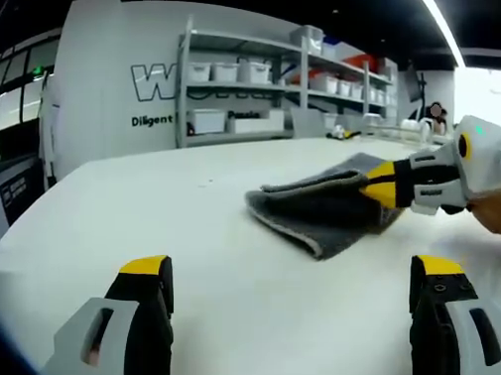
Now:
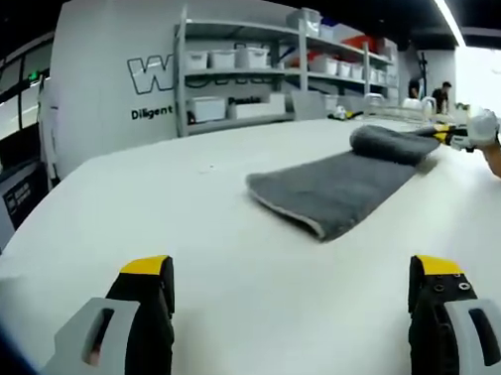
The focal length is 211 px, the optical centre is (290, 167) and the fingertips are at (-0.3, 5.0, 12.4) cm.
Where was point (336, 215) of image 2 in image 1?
[334, 234]
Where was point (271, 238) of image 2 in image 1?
[268, 253]
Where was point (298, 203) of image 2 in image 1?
[296, 221]
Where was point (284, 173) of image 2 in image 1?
[282, 190]
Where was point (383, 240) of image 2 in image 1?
[379, 260]
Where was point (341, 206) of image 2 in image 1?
[339, 226]
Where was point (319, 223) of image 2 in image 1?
[317, 242]
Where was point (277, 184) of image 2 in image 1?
[275, 201]
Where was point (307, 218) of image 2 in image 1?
[304, 237]
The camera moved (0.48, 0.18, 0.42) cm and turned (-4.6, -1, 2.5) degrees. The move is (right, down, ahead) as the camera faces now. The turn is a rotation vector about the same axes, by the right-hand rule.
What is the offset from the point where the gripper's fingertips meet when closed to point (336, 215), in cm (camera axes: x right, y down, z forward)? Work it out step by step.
Match in image 1: (334, 234)
Lens distortion: small
Corrected for the turn = (334, 234) rotated by (4.6, 1, -2.5) degrees = (339, 214)
Disparity in x = 339 - 336 = 3 px, too small to triangulate
Depth by eye ~ 21.5 cm
Right of the camera ~ 4.9 cm
Down from the camera ~ 5.1 cm
Offset = (right, down, depth) - fingertips = (4.9, 5.1, 21.5) - (-0.3, 5.0, 12.4) = (5.2, 0.1, 9.1) cm
Between the fingers? no
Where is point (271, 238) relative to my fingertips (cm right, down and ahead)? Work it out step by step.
Match in image 1: (268, 253)
Lens distortion: small
Corrected for the turn = (268, 253) rotated by (4.6, 1, -2.5) degrees = (276, 234)
Disparity in x = 276 - 271 = 5 px, too small to triangulate
Depth by eye ~ 20.0 cm
Right of the camera ~ -1.9 cm
Down from the camera ~ 7.1 cm
Offset = (right, down, depth) - fingertips = (-1.9, 7.1, 20.0) - (-0.3, 5.0, 12.4) = (-1.6, 2.1, 7.6) cm
Between the fingers? no
